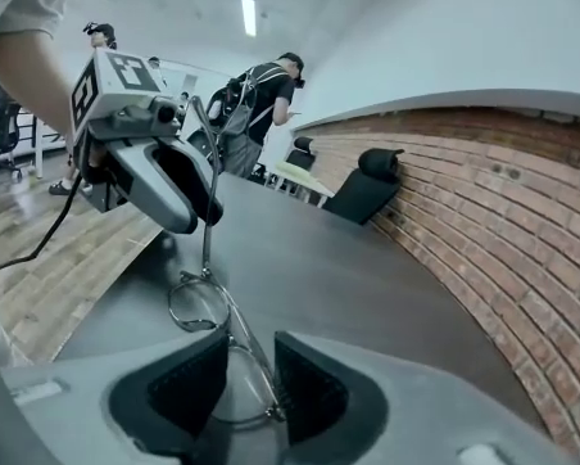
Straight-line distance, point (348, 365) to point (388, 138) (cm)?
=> roughly 143.5cm
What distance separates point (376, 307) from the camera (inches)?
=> It's roughly 11.4in from the lens.
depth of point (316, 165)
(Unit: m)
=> About 2.318m from the camera.
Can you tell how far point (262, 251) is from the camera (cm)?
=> Its depth is about 28.8cm.
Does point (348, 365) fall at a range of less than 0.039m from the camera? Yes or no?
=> No.
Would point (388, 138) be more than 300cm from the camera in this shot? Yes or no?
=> No.
